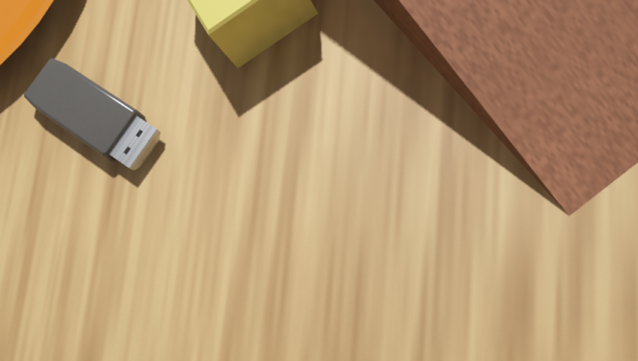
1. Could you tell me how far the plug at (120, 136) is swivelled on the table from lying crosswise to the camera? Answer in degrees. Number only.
36
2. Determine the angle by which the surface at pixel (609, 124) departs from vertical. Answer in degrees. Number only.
65
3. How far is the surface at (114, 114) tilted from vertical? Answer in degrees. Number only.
90
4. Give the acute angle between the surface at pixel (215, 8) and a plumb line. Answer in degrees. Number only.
90
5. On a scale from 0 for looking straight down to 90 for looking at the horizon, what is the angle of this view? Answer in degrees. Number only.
23
